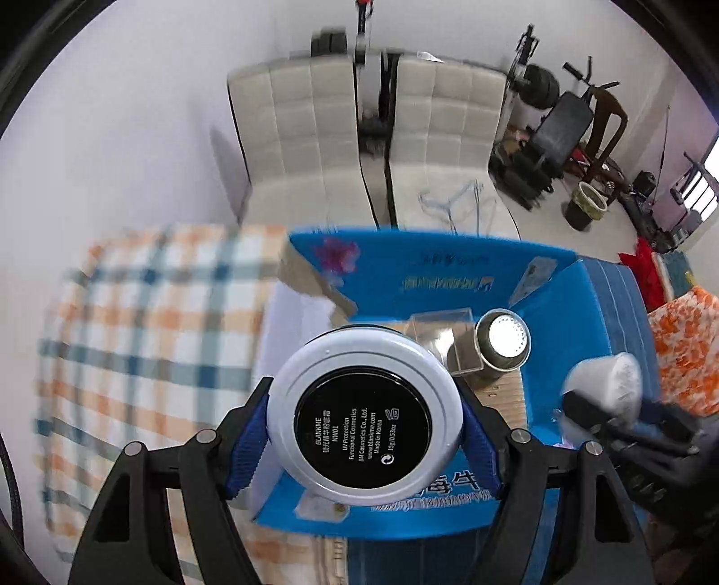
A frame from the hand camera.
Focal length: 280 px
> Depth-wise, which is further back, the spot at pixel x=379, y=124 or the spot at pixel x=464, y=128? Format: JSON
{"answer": "spot at pixel x=379, y=124"}
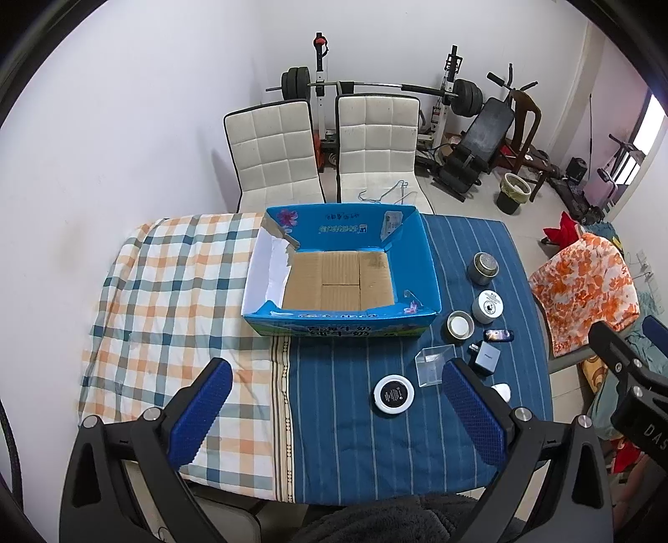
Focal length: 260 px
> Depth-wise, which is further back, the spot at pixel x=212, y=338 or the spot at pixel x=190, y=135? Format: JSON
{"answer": "spot at pixel x=190, y=135"}
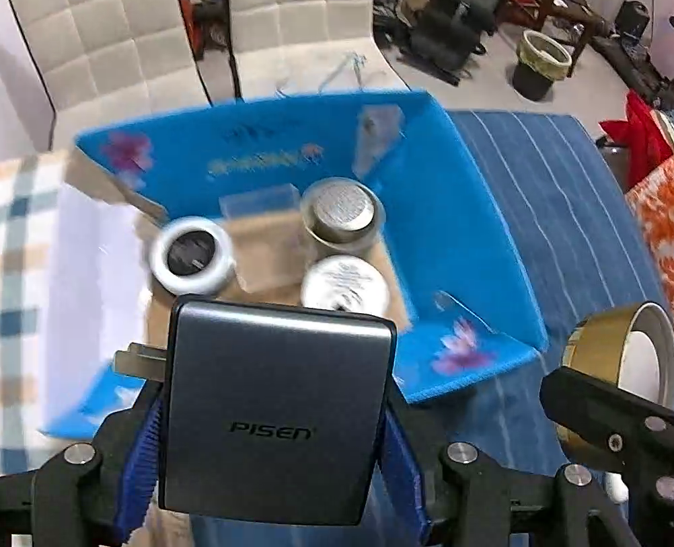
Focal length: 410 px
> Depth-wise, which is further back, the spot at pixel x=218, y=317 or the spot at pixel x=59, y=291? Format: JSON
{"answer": "spot at pixel x=59, y=291"}
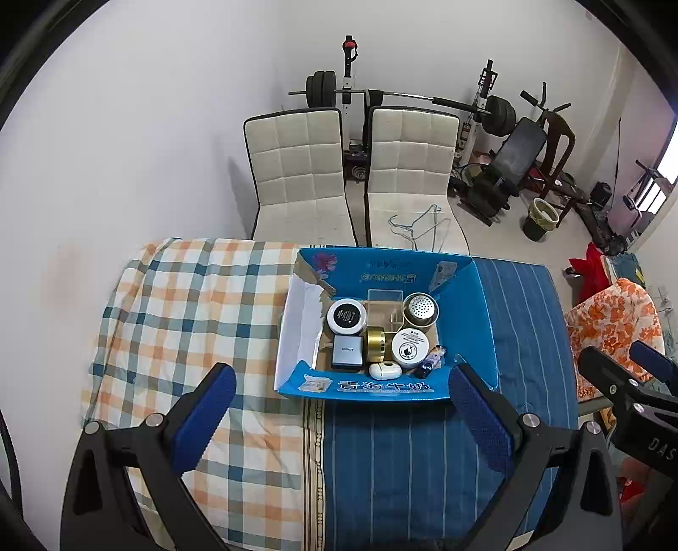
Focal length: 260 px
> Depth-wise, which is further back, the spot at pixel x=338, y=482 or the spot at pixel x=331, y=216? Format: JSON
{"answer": "spot at pixel x=331, y=216"}
